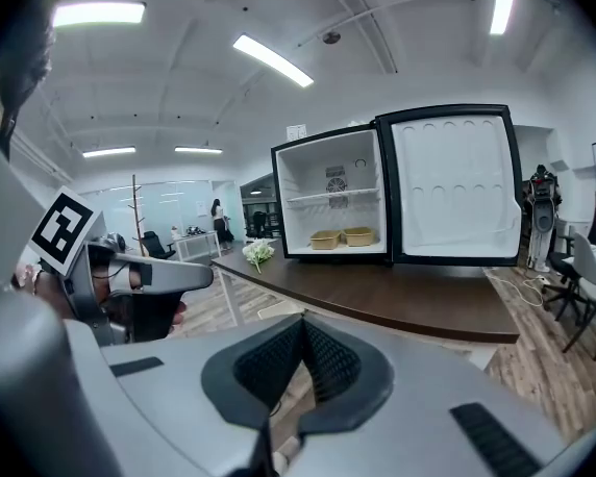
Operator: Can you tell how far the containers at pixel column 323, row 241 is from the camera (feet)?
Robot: 1.9ft
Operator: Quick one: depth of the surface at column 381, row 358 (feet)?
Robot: 0.2ft
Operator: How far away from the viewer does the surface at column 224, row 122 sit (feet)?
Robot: 11.6ft
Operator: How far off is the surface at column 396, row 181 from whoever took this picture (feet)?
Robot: 1.3ft
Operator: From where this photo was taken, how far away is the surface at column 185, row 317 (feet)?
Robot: 5.0ft
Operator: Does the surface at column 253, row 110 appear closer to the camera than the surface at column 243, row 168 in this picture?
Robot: Yes
